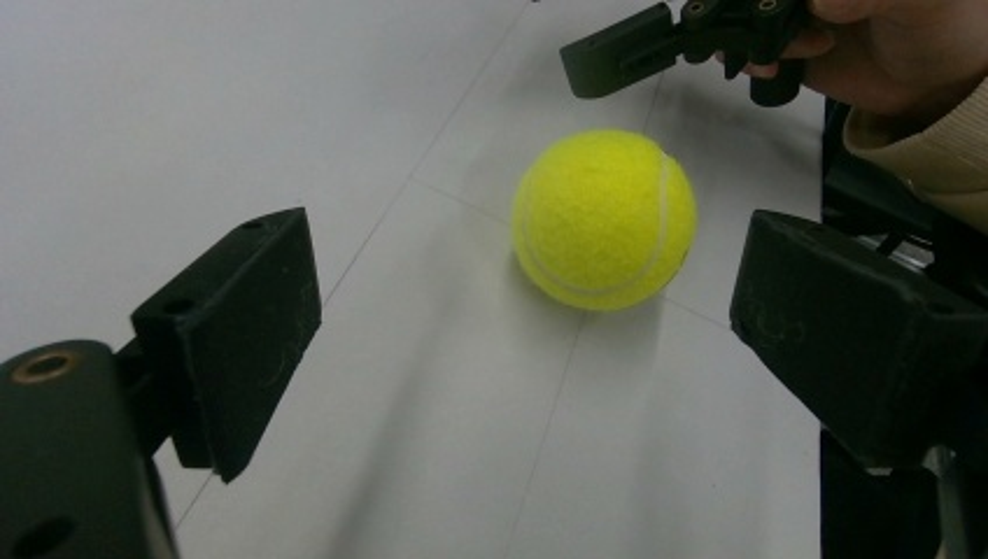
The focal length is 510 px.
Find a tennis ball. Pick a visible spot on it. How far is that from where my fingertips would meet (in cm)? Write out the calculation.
Where the fingertips would meet: at (516, 257), depth ~ 10.8 cm
Tennis ball: at (604, 206), depth ~ 16.1 cm
Ahead = object depth - fingertip depth = 16.1 - 10.8 = 5.3 cm
Right of the fingertips ~ 3.1 cm
Down from the fingertips ~ -1.9 cm
Distance = sqrt(ahead**2 + right**2 + down**2) = sqrt(5.3**2 + 3.1**2 + (-1.9)**2) = 6.4 cm
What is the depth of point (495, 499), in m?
0.165
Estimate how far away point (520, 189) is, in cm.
18.4
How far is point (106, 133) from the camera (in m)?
0.197
